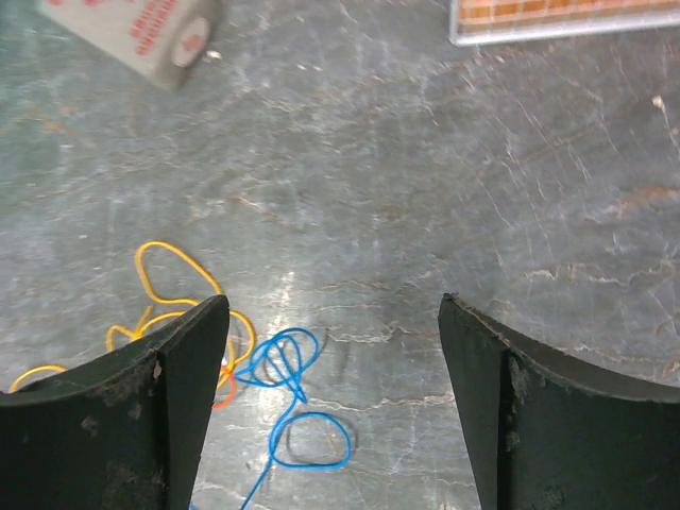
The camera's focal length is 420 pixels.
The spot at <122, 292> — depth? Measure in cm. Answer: 27.9 centimeters
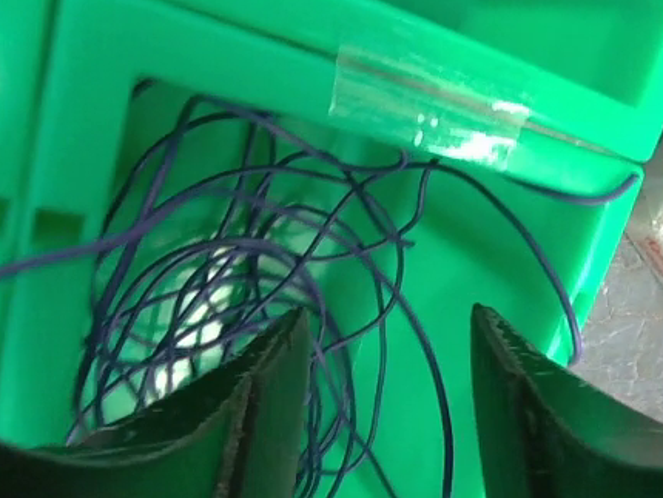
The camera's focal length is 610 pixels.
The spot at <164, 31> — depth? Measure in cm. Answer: 8.5 centimeters
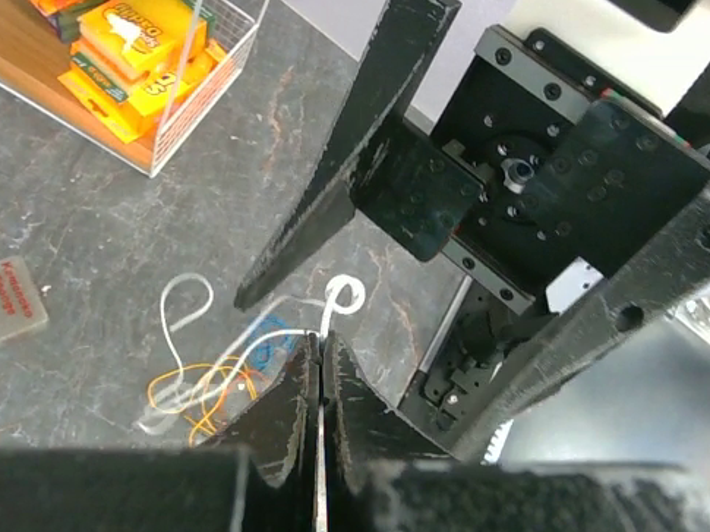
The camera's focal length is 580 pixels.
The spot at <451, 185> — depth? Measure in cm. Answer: 21.8 centimeters
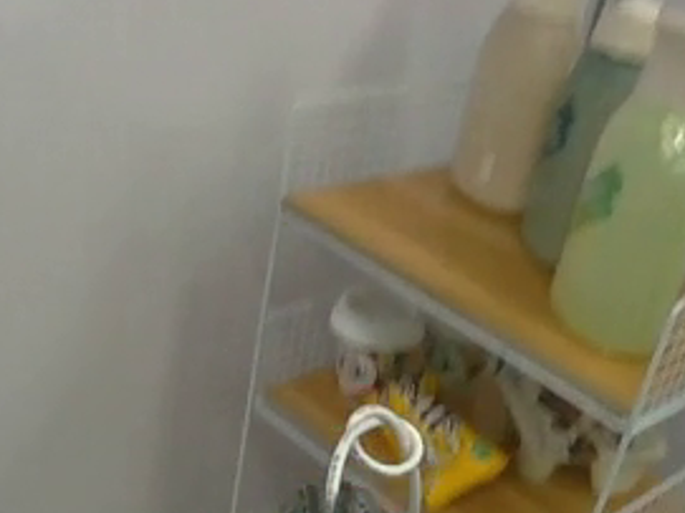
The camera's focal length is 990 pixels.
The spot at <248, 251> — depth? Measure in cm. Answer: 83.5 centimeters
